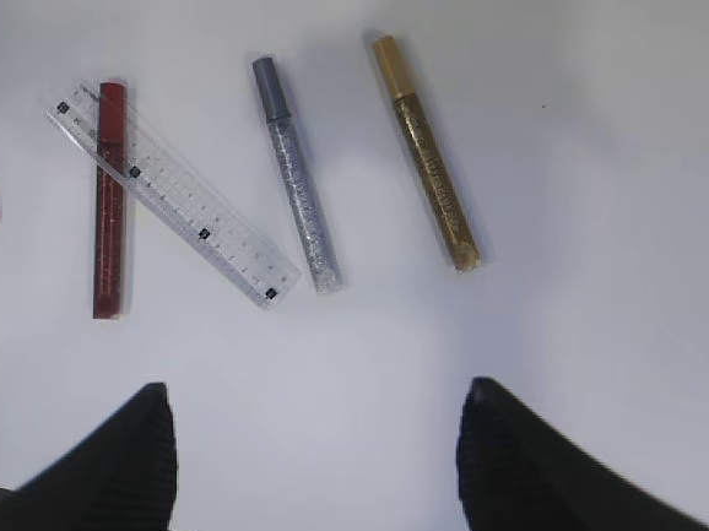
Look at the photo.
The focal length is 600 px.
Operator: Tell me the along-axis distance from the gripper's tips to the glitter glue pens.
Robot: 21.5 cm.
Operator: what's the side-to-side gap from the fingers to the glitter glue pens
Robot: Left: 0.5 cm.
